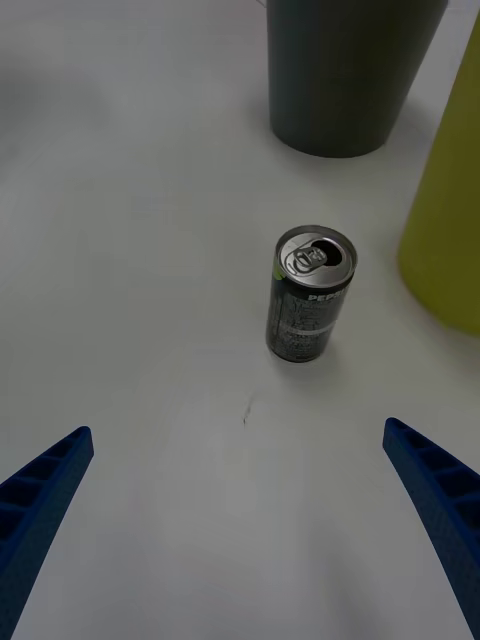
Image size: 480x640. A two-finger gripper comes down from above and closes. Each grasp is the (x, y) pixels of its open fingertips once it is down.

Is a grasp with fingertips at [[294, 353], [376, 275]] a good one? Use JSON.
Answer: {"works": false, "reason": "slips"}

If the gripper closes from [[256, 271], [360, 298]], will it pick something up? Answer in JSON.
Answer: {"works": true}

